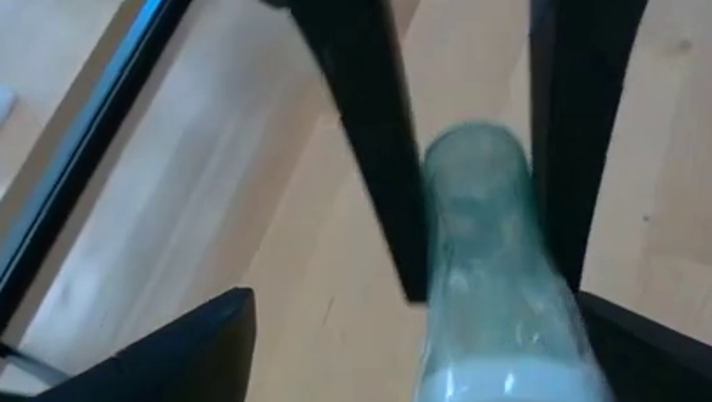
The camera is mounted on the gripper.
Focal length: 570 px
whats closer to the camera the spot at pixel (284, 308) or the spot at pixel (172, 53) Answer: the spot at pixel (284, 308)
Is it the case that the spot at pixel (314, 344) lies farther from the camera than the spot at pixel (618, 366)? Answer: yes
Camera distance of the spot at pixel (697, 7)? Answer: about 32.7 centimeters
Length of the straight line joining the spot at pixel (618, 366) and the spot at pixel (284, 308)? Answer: about 29.1 centimeters
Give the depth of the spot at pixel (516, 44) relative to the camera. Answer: about 37.6 centimeters
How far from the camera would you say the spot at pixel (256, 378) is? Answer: about 34.4 centimeters
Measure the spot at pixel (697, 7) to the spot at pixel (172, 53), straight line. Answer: about 46.3 centimeters
